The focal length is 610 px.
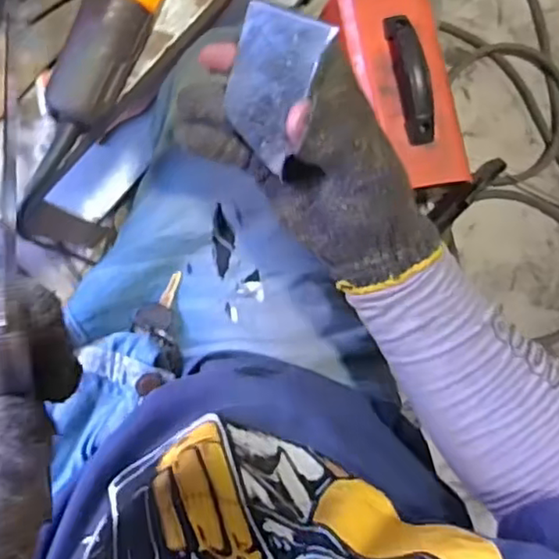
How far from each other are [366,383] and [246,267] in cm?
12.6

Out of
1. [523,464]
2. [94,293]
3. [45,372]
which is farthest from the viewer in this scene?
[94,293]

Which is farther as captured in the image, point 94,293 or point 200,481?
point 94,293

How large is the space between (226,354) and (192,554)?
0.587 ft

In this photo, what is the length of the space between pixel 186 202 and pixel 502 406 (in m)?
0.269

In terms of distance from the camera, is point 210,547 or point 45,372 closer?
point 45,372

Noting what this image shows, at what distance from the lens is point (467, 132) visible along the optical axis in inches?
43.45

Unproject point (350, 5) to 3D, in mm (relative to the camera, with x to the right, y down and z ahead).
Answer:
(104, -402, 875)

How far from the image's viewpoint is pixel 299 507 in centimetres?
37.6

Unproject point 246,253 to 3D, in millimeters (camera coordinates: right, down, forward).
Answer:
(-30, -23, 517)

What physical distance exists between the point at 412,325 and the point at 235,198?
0.607ft

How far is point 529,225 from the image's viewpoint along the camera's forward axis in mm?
1117

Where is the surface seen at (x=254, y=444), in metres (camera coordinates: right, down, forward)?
(-0.020, 0.099, 0.416)

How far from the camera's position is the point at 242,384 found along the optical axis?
45.3cm

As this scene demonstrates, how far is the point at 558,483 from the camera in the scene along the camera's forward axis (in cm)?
40.8

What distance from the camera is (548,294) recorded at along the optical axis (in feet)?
3.661

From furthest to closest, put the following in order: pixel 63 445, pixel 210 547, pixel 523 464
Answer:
pixel 63 445 > pixel 523 464 > pixel 210 547

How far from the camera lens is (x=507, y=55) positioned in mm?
1083

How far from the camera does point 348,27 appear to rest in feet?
2.916

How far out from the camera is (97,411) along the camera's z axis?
0.483 metres

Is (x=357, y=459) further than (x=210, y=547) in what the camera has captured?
Yes

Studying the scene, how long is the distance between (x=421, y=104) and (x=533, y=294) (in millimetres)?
417

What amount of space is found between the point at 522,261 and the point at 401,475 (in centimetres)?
76.3
